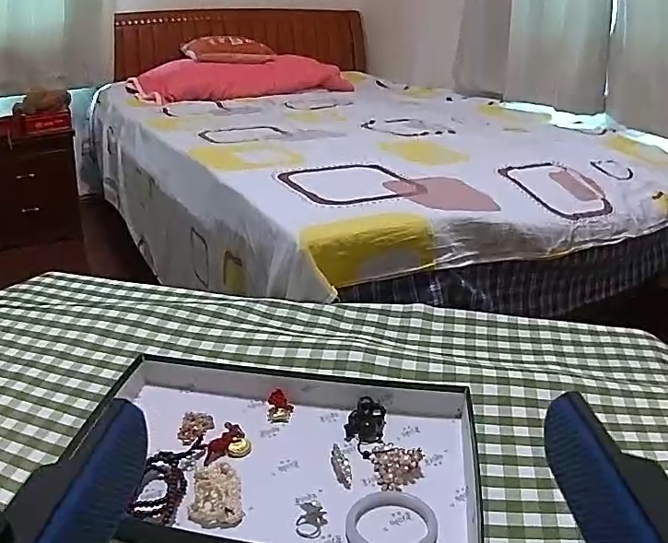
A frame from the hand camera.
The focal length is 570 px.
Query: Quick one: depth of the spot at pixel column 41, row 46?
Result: It's roughly 2.133 m from the lens.
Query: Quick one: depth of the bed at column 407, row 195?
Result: It's roughly 0.955 m from the lens.
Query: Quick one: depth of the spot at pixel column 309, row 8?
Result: It's roughly 2.827 m from the lens.
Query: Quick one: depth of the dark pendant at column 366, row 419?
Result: It's roughly 0.503 m from the lens.
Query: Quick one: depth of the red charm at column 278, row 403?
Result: It's roughly 0.524 m from the lens.
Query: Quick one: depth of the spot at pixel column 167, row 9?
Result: It's roughly 2.457 m from the lens.
